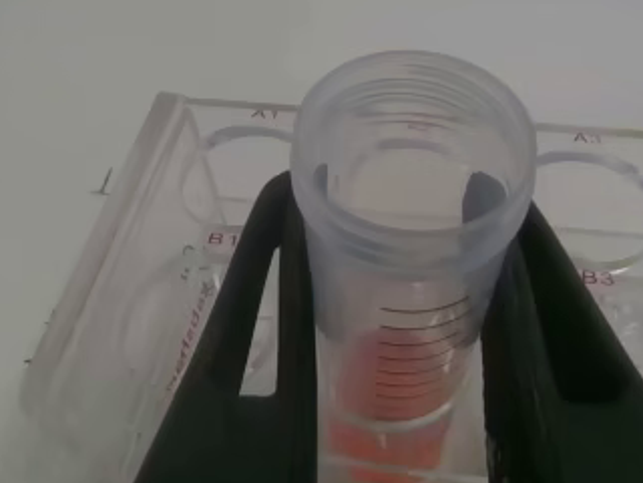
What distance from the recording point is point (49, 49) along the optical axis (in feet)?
0.939

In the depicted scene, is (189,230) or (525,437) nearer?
(525,437)

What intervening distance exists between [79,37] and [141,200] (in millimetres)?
113

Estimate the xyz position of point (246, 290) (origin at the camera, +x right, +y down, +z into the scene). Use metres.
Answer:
(-0.011, 0.007, 0.097)

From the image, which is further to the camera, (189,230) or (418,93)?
(189,230)

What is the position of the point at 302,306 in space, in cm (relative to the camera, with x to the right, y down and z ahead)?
(-0.3, 1.0, 9.8)

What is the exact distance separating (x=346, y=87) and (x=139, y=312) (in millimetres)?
124

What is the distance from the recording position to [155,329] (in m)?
0.204

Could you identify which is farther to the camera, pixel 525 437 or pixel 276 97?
pixel 276 97

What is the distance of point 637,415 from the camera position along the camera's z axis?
7.6 cm

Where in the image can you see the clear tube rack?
(129, 327)

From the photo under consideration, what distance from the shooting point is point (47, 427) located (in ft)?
0.614

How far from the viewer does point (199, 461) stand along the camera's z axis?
73mm

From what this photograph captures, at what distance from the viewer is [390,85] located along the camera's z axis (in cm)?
11.4

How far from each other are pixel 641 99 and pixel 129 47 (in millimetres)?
212

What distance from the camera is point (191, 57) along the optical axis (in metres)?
0.277

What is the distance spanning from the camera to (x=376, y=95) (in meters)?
0.114

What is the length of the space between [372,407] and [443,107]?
0.060 m
